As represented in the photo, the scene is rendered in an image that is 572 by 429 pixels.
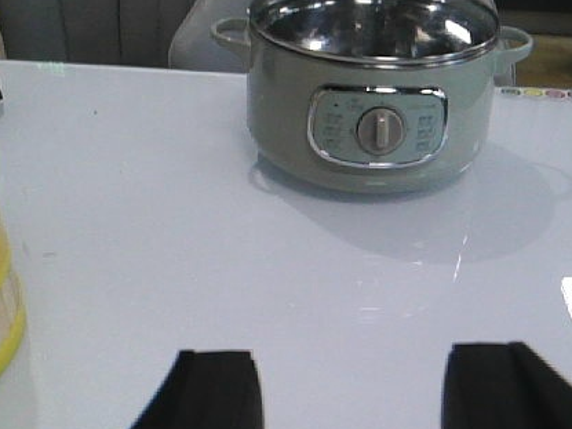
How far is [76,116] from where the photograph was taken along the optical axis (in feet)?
2.534

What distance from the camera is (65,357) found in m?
0.471

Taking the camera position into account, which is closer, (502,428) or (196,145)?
(502,428)

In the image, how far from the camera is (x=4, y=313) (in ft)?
1.508

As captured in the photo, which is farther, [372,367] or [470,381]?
[372,367]

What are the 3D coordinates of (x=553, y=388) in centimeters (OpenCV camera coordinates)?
(3.8, 2.5, 9.5)

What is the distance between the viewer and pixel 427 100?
0.560 m

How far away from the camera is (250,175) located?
672 millimetres

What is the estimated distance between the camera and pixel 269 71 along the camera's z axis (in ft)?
1.968

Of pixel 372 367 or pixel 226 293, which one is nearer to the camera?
pixel 372 367

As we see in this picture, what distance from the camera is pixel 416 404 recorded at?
42.1 centimetres

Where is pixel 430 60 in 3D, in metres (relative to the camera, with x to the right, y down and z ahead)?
(0.119, -0.127, 0.550)

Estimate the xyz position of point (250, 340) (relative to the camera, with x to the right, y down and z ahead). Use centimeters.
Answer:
(-2.5, 8.7, 47.7)

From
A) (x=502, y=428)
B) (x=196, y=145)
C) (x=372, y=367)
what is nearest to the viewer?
(x=502, y=428)

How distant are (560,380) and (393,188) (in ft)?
1.708

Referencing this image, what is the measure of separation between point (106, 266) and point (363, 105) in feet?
0.800

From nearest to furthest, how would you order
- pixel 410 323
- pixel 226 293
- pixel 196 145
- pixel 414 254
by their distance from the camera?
pixel 410 323 → pixel 226 293 → pixel 414 254 → pixel 196 145

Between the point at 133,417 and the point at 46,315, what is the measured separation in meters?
0.122

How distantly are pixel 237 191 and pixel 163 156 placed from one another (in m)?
0.101

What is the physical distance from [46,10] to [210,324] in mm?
1218

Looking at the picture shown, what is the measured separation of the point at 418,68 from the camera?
54.9 centimetres

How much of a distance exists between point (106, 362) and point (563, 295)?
34.3cm

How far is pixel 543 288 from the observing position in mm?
529
